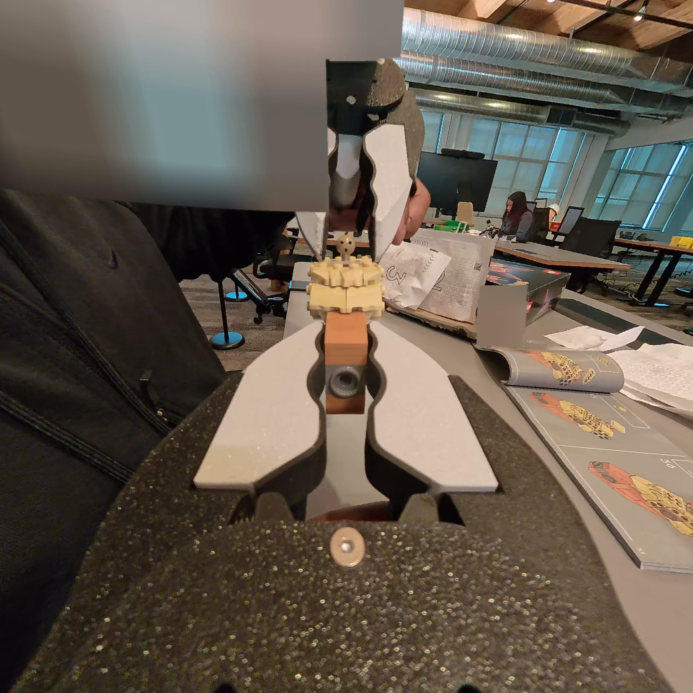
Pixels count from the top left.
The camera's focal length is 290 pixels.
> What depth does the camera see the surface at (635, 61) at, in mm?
about 4038 mm
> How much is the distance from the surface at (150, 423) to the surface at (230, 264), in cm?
about 25.8 cm
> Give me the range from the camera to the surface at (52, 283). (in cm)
about 15.1 cm
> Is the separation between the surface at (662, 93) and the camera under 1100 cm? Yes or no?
yes
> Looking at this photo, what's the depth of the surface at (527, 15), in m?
about 4.031 m
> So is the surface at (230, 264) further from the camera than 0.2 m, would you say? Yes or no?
yes
